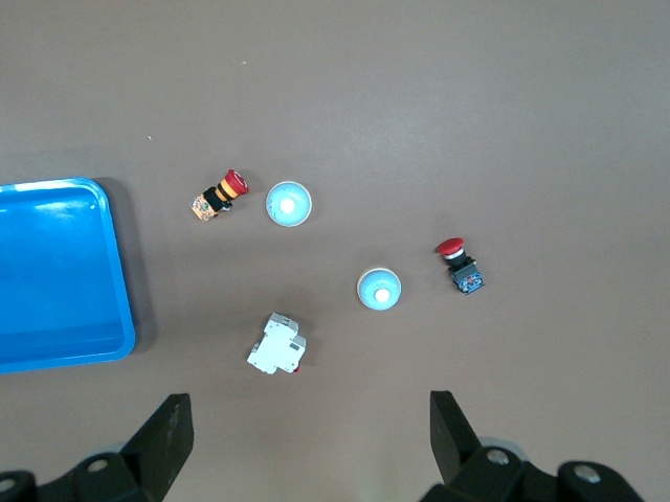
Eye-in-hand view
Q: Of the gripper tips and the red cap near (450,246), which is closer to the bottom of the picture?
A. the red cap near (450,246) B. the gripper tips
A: B
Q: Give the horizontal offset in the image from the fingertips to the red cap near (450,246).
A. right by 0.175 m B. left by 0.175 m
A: A
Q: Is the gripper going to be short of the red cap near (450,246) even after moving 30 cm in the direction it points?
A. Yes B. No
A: A
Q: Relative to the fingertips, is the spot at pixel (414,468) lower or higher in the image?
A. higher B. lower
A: B
